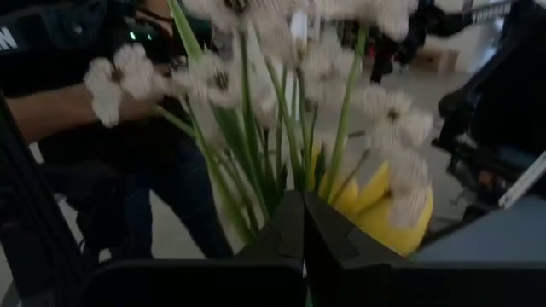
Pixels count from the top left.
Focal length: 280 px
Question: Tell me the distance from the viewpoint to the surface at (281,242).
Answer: 2.6 in

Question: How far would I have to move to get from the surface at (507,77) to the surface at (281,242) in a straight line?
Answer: 36.6 in

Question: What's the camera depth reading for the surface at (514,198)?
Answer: 23.7 in

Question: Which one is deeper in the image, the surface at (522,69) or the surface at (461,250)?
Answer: the surface at (522,69)

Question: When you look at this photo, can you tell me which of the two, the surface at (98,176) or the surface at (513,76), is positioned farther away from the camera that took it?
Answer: the surface at (513,76)

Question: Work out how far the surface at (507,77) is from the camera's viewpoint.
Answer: 28.6 in

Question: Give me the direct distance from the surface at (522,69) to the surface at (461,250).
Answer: 20.5 in

